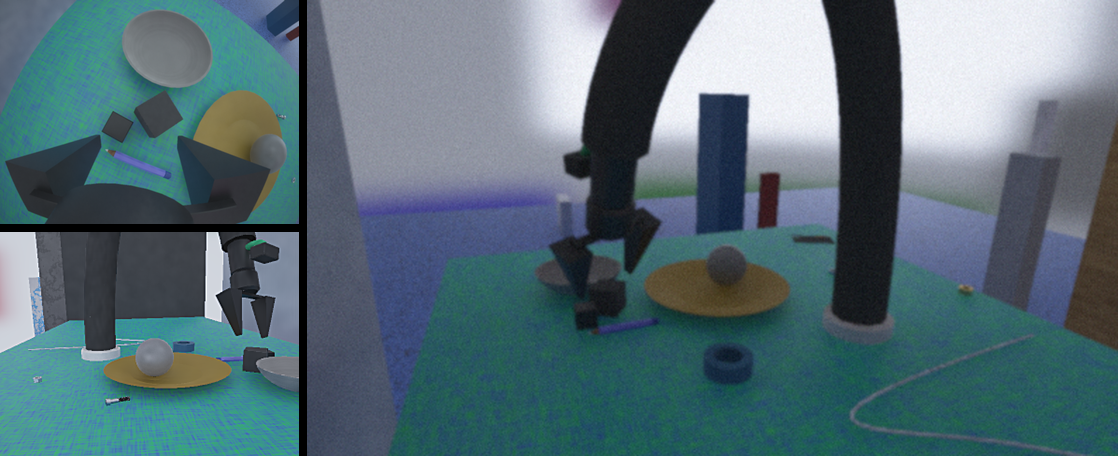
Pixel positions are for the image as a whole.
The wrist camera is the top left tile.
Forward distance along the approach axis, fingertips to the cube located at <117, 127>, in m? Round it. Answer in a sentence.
To be level with the cube located at <117, 127>, the gripper must still advance 0.03 m.
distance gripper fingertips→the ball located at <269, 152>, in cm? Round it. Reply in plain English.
Straight-line range from the fingertips to the ball located at <269, 152>: 18 cm.
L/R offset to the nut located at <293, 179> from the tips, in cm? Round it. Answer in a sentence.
To be in line with the nut located at <293, 179>, the fingertips should slide 36 cm right.
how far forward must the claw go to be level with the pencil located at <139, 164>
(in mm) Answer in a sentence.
The pencil located at <139, 164> lies ahead of the gripper tips, along the gripper axis, by 33 mm.
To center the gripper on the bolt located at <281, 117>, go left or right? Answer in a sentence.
In the photo, the bolt located at <281, 117> is found to the right of the gripper.
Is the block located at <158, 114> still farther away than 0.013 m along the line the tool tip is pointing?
Yes
